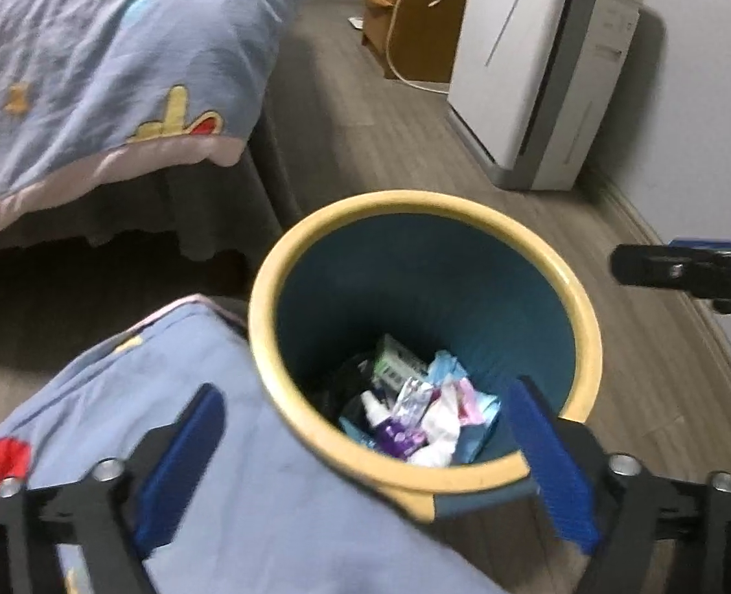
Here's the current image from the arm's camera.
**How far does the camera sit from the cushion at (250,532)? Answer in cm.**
19.6 cm

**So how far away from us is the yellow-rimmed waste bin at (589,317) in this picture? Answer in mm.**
281 mm

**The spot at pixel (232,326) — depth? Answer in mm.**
306 mm

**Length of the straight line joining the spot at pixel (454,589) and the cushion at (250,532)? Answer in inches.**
4.8 in

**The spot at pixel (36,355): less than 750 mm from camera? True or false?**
True

